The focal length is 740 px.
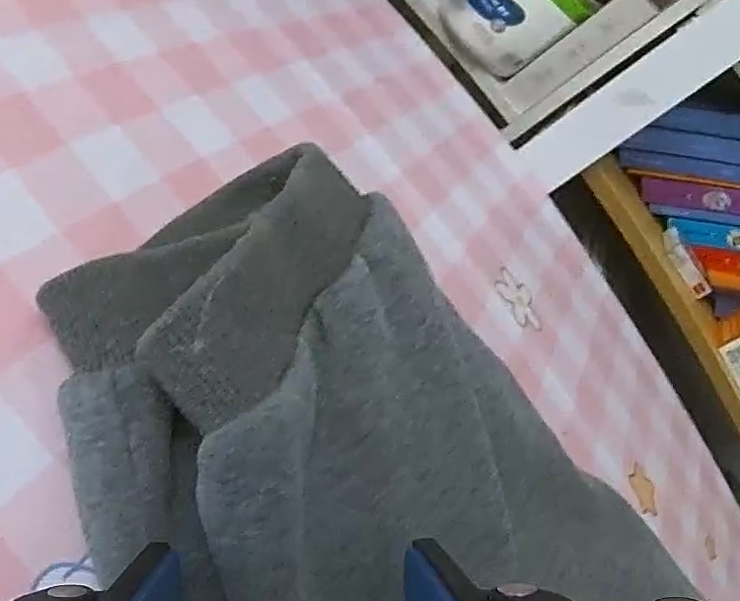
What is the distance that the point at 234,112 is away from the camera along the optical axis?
0.30m

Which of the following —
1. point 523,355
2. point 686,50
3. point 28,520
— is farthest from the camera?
point 686,50

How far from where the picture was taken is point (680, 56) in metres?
0.45

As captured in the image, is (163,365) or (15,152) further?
(15,152)

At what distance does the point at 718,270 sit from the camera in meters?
0.58

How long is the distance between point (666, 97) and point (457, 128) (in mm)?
150

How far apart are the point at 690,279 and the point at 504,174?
7.72 inches

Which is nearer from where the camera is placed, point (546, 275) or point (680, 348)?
point (546, 275)

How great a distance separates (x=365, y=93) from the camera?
0.40 metres

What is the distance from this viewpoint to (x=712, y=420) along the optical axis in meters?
0.59

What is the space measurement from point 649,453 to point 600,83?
11.38 inches

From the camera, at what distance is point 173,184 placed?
249mm

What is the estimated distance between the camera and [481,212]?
42.5cm

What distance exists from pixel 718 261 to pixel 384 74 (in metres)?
0.33

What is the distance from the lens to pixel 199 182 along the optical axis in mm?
260

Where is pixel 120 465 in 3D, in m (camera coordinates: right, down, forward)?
(-0.057, 0.037, 0.158)

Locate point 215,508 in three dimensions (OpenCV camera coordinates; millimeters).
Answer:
(-33, 45, 154)

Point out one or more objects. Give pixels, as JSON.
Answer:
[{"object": "grey garment", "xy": [325, 411]}]
